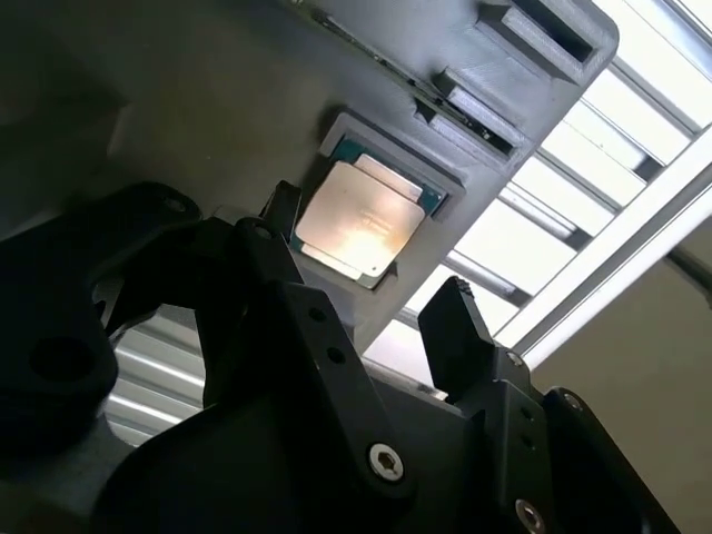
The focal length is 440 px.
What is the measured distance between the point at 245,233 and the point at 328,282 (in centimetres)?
9.8

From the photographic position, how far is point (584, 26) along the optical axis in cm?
13.1

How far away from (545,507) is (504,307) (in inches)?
6.39

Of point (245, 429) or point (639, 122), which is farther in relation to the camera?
point (639, 122)

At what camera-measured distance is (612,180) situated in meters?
0.19

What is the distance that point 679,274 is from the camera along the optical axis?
41.6 centimetres

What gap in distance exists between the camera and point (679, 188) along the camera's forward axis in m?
0.19

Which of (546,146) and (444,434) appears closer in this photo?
(444,434)

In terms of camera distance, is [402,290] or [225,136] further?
[402,290]

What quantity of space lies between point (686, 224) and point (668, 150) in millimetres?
39

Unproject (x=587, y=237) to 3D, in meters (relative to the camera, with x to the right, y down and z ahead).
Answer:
(0.109, -0.013, 0.204)

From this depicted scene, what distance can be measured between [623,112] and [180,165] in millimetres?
178

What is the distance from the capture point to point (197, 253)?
10.4 cm

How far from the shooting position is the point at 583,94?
0.530 ft

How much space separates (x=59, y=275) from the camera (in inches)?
2.69

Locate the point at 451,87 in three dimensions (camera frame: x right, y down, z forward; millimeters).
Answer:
(34, -64, 156)

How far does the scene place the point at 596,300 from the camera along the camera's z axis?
0.726 ft

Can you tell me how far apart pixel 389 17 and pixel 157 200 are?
103 mm

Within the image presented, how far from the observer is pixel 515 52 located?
15.2 cm

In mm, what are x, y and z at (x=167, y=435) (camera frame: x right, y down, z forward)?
(-27, 24, 62)

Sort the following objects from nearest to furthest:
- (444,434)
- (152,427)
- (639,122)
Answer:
(444,434) < (639,122) < (152,427)

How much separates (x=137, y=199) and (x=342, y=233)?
0.301ft

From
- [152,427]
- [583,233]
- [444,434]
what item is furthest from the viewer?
[152,427]
